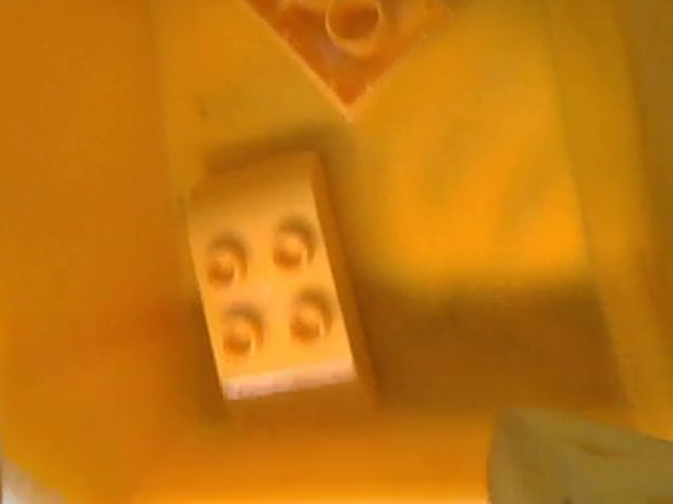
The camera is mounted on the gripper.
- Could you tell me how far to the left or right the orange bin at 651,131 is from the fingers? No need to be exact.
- Right 2 in
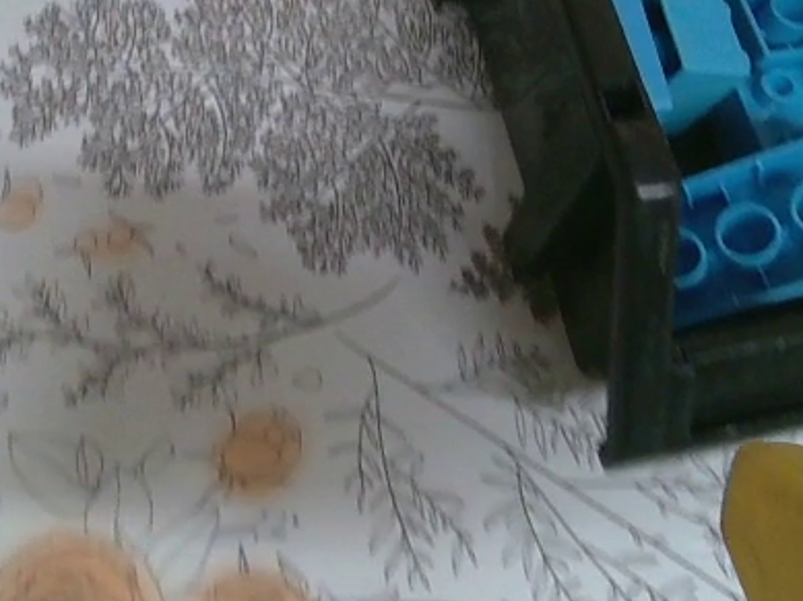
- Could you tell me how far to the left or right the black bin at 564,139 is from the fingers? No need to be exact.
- Right 2 in
